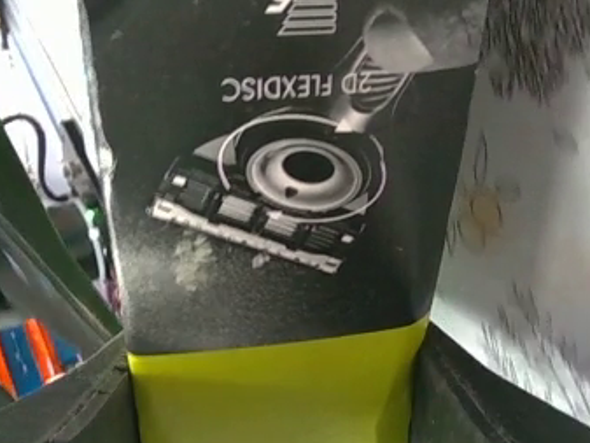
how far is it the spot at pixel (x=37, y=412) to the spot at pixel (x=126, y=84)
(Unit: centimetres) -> 4.4
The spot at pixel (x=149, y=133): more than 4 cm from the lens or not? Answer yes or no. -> yes
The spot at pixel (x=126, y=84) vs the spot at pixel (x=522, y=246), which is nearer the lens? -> spot at pixel (x=126, y=84)
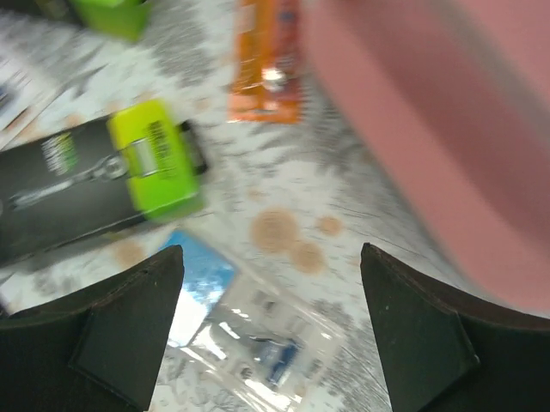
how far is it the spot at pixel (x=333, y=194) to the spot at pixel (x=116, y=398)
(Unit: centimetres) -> 27.9
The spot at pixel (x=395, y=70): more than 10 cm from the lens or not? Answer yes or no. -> yes
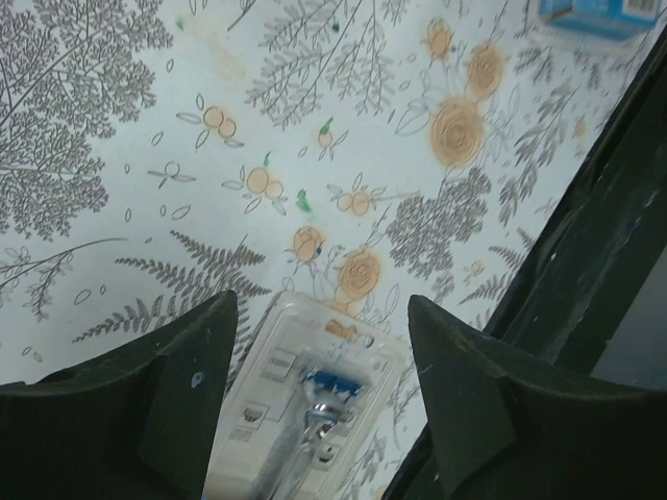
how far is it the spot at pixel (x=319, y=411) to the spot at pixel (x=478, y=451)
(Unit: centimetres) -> 16.9
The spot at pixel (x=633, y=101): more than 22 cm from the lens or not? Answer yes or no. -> yes
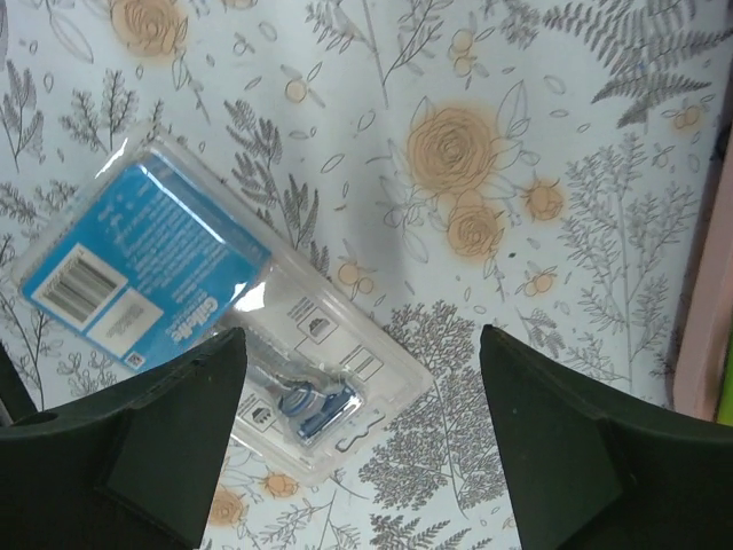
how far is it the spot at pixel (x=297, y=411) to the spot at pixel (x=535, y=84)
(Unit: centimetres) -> 20.4
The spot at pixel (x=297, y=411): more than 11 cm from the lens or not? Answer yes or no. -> yes
